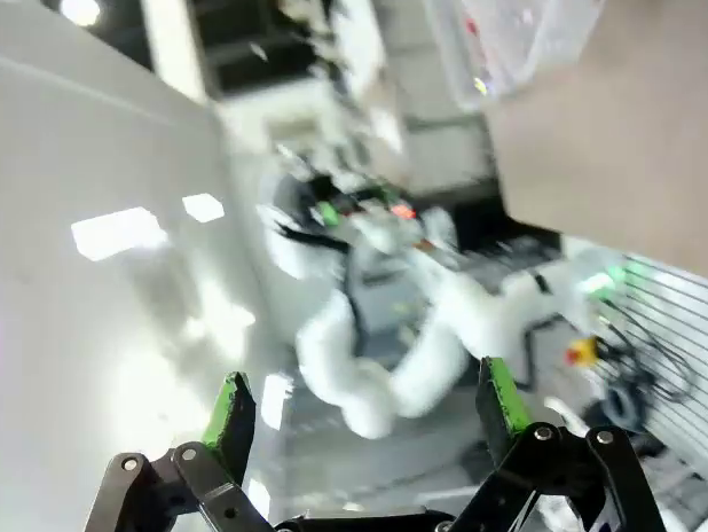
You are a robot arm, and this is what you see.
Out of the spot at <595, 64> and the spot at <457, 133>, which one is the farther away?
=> The spot at <457, 133> is farther.
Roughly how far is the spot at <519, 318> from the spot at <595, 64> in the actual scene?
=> roughly 511 mm
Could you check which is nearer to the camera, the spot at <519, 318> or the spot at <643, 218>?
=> It looks like the spot at <643, 218> is nearer.
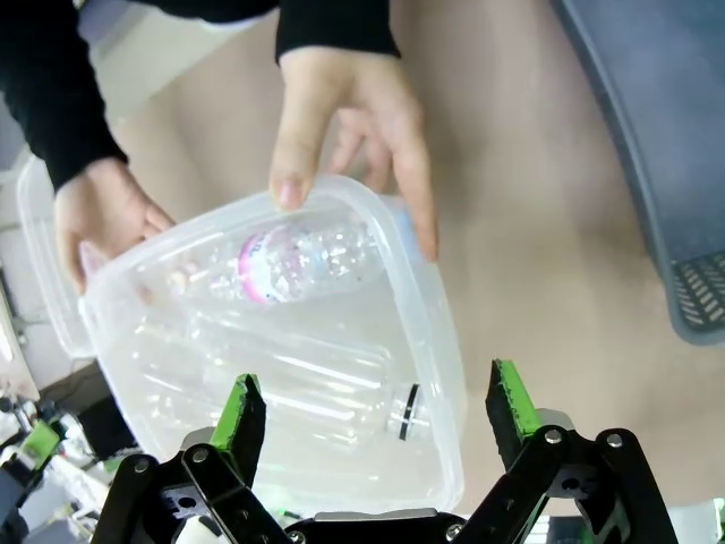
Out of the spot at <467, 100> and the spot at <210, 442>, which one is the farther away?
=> The spot at <467, 100> is farther.
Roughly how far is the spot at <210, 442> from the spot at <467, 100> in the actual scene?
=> roughly 313 mm
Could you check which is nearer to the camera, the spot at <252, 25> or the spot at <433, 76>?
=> It looks like the spot at <433, 76> is nearer.
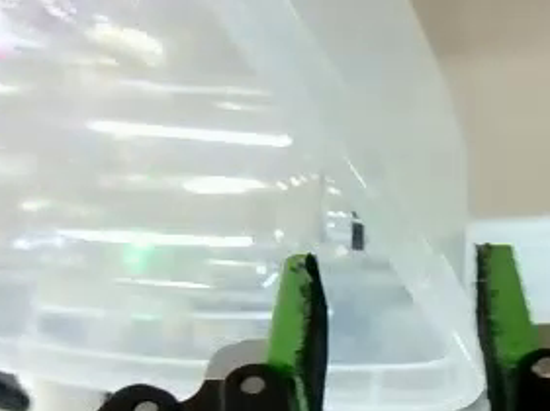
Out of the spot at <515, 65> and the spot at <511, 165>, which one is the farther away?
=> The spot at <511, 165> is farther.
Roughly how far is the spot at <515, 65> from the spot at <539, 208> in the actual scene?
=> roughly 123 mm
